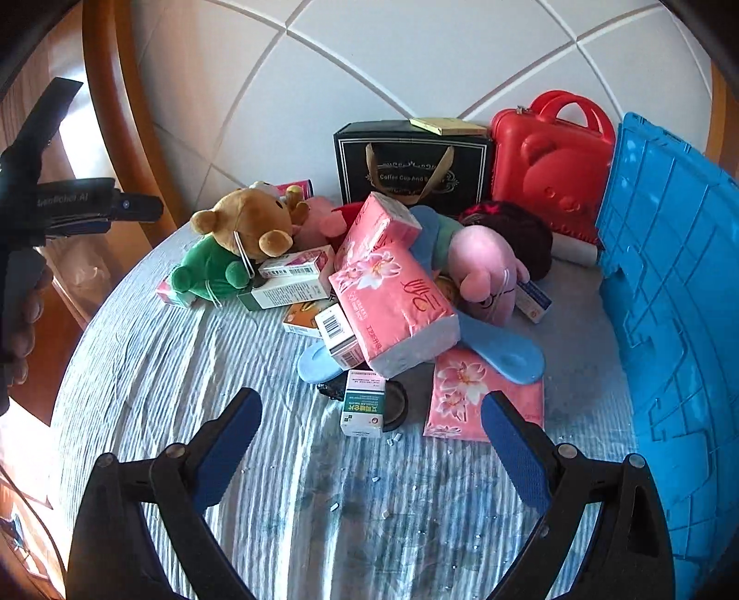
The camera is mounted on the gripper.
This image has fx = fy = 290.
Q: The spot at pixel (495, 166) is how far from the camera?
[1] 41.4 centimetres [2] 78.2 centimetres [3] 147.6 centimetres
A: 1
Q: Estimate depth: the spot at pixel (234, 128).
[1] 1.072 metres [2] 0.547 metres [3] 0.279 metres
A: 2
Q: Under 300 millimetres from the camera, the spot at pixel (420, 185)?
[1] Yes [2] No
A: 2
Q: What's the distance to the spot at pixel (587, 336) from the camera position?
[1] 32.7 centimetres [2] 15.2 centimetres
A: 1
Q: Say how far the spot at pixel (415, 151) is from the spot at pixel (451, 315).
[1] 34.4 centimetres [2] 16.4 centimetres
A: 1
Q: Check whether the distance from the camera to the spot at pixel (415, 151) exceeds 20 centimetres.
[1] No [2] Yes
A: 2
